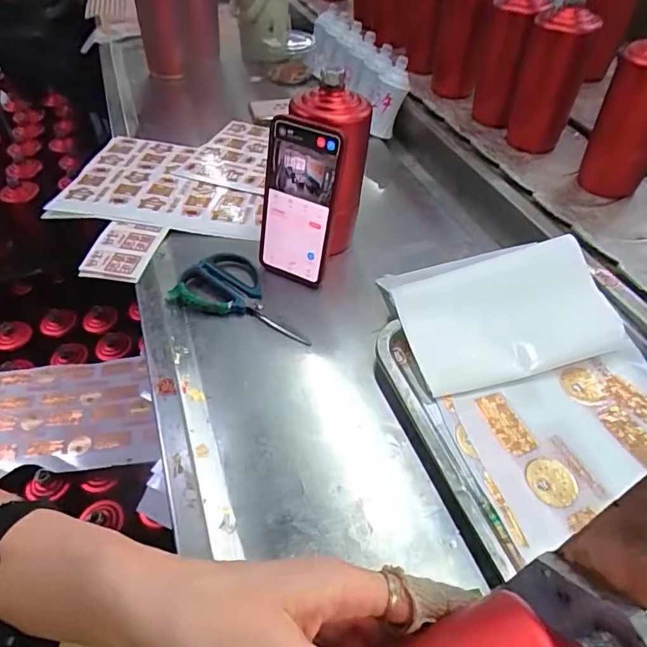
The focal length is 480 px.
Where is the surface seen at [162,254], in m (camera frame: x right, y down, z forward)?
(-0.193, -0.083, 0.573)

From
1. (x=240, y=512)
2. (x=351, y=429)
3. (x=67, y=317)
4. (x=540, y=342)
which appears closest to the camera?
(x=240, y=512)

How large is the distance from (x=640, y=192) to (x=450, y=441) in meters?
0.495

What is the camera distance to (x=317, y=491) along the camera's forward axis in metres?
0.380

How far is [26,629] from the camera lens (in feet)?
0.763

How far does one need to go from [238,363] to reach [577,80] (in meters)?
0.664

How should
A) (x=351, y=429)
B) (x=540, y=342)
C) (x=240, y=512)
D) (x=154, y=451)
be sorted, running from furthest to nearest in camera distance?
1. (x=154, y=451)
2. (x=540, y=342)
3. (x=351, y=429)
4. (x=240, y=512)

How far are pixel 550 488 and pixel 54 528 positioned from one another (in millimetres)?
352

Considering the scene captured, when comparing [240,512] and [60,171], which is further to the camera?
[60,171]

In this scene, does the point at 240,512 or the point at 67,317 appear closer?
the point at 240,512

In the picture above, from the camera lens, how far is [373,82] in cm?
86.4

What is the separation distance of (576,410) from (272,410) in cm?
28.0

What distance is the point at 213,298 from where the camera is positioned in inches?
20.32

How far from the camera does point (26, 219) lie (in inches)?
43.15

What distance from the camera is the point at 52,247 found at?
1123 millimetres

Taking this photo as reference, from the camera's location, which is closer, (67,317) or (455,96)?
(455,96)

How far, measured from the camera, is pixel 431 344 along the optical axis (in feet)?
1.574

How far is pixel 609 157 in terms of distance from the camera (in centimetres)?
63.3

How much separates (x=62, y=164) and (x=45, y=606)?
108.4 cm

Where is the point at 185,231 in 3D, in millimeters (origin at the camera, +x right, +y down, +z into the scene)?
(-173, -115, 599)

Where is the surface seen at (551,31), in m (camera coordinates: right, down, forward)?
(0.318, -0.407, 0.667)

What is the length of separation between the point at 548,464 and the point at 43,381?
35.24 inches

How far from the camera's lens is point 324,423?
42.2 cm
